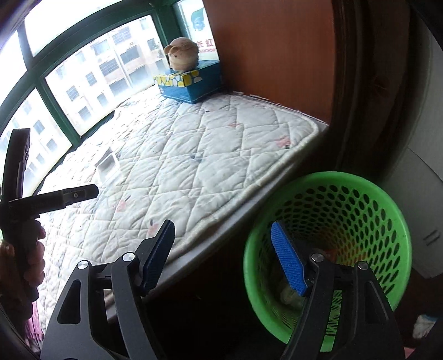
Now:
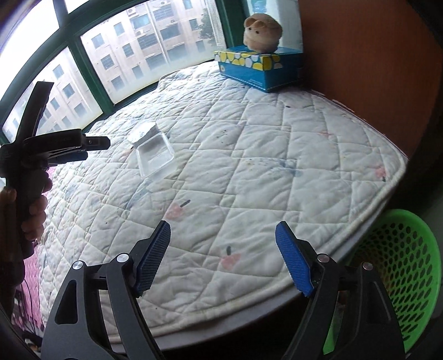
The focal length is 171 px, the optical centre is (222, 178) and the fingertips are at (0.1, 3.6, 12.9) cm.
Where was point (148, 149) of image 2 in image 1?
[106, 167]
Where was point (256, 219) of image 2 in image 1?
[169, 198]
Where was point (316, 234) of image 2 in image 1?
[212, 201]
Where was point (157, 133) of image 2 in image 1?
[110, 153]
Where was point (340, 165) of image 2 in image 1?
[241, 146]
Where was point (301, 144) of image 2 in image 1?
[209, 138]
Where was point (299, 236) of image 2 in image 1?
[198, 204]
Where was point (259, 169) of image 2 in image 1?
[174, 164]
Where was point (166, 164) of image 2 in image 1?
[116, 175]
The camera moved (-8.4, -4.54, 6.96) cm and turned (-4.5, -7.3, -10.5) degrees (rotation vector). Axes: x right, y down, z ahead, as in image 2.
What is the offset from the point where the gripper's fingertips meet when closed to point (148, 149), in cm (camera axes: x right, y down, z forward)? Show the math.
Same point in image 1: (106, 167)
Lens distortion: too large to triangulate
Estimated depth ~ 29.5 cm
Right of the camera ~ -13.8 cm
Down from the camera ~ -5.5 cm
Offset = (right, down, depth) - fingertips = (-13.8, -5.5, 29.5) - (0.1, 3.6, 12.9) = (-13.9, -9.1, 16.6) cm
Between the fingers? no
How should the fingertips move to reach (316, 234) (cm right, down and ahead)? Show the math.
Same point in image 1: (212, 201)
Lens distortion: too large to triangulate
Estimated depth ~ 14.9 cm
Right of the camera ~ 9.5 cm
Down from the camera ~ 5.7 cm
Offset = (right, down, depth) - fingertips = (9.5, 5.7, 14.9) - (0.1, 3.6, 12.9) = (9.4, 2.1, 2.0) cm
Between the fingers? no
